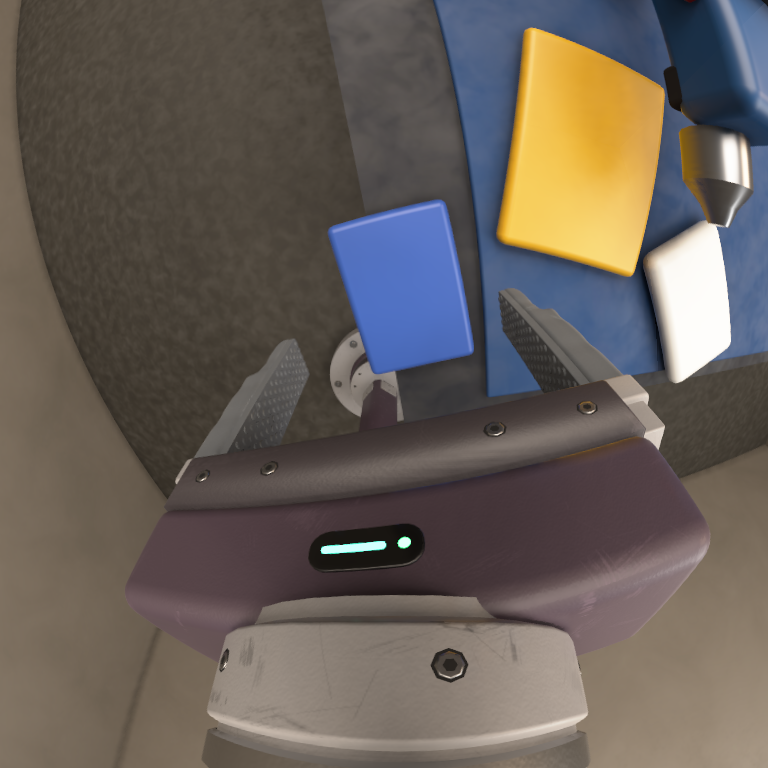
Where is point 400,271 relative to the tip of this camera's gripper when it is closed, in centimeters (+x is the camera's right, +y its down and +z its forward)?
(0.4, -5.7, 6.6)

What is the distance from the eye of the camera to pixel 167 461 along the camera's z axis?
4.791 feet

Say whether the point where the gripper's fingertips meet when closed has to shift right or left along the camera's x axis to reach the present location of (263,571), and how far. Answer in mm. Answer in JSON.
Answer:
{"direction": "left", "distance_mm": 28}

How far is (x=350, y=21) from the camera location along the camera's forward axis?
6.09 inches

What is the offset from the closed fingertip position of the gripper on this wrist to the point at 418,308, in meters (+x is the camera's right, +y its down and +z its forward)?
(0.019, -0.031, 0.081)

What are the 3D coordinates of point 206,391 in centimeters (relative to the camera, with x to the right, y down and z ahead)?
(-68.9, 2.9, 123.4)

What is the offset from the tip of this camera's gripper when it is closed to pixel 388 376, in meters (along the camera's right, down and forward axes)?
(0.006, 0.004, 0.866)

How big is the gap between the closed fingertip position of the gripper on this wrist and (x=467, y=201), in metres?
0.13

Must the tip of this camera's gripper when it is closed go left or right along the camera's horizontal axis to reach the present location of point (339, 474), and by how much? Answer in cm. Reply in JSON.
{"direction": "left", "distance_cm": 1.7}

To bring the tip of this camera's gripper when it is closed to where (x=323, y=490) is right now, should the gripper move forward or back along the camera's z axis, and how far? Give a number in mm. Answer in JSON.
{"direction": "back", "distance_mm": 118}

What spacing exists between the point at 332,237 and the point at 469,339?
0.13m

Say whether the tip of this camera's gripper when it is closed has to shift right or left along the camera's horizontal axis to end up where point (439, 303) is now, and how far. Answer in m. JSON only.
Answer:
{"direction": "right", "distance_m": 0.035}

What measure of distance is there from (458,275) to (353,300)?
82mm

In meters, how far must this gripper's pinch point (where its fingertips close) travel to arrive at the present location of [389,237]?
0.10

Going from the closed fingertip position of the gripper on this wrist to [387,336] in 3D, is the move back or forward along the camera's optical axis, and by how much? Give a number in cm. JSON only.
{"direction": "forward", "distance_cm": 9.4}

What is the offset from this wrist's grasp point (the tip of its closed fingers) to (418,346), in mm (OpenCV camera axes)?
(20, -4, 97)

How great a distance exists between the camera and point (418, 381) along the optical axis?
0.31 meters

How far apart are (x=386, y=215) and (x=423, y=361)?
0.399 feet

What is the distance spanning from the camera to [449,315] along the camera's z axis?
26.6 cm

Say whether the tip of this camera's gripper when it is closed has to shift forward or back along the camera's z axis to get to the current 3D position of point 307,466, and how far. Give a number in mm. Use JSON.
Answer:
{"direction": "back", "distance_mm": 111}
